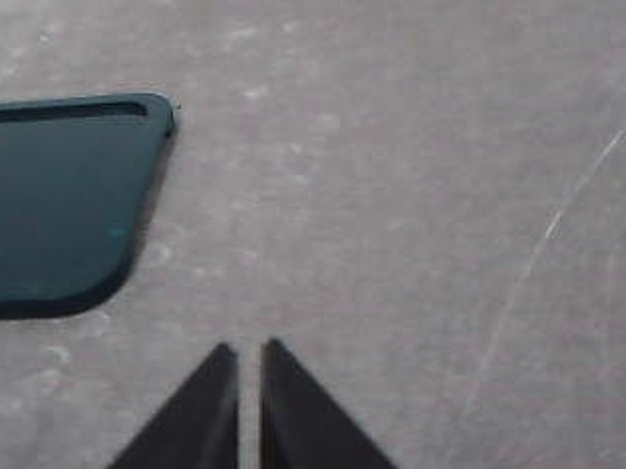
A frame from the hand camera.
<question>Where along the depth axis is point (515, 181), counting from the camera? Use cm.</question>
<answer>37.9</answer>
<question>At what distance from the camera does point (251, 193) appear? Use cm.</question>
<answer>38.6</answer>
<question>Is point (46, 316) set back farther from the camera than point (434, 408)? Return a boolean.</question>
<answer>True</answer>
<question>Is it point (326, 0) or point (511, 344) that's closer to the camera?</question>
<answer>point (511, 344)</answer>
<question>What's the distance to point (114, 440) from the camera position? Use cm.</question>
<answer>28.2</answer>
